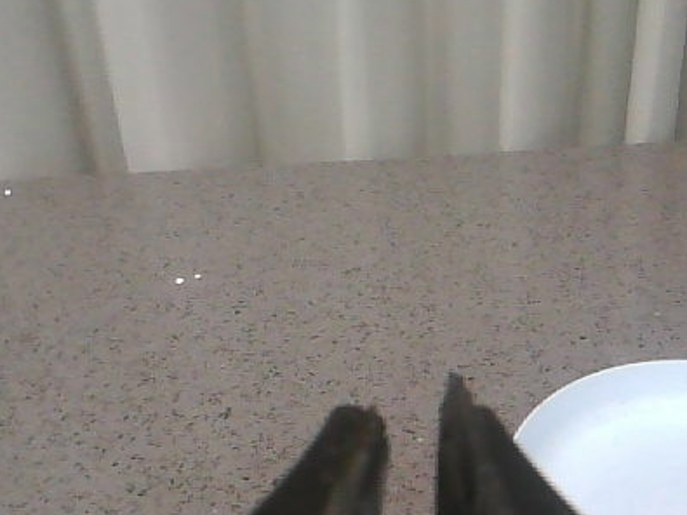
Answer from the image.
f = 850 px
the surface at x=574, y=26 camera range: 68 cm
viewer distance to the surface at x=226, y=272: 57 cm
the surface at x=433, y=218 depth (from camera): 62 cm
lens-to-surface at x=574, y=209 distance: 61 cm
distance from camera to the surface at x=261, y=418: 43 cm
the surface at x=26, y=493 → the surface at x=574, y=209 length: 40 cm
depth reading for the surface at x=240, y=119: 72 cm
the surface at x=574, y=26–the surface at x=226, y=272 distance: 35 cm
